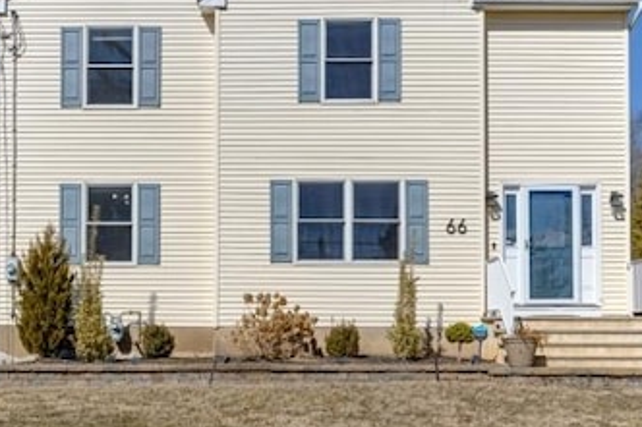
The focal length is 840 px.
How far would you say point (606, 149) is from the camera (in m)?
13.9

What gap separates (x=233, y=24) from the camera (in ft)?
43.1

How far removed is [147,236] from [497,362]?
5.74 metres

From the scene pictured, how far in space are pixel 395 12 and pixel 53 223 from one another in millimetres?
6478

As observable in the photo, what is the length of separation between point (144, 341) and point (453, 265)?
16.3ft

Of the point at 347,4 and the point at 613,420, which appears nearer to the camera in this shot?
the point at 613,420

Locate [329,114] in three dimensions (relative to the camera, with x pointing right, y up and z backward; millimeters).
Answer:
(129, 1572, -13275)

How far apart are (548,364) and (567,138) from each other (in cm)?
386

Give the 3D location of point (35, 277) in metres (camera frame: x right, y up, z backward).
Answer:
(-4.35, -0.97, -12.48)

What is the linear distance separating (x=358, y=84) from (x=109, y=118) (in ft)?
13.5

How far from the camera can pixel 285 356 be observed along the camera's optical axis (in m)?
12.6

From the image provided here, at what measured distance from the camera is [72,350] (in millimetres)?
12818

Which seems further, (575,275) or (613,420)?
(575,275)

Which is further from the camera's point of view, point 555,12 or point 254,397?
point 555,12

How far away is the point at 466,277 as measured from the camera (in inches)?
524

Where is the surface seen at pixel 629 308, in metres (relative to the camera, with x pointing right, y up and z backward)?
(4.91, -1.50, -13.88)

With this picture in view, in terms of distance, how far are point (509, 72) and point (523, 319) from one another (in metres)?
4.01

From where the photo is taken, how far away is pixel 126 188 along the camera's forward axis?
44.2 ft

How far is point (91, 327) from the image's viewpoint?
12.2 metres

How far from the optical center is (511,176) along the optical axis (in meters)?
13.8

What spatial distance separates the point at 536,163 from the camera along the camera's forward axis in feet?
45.3
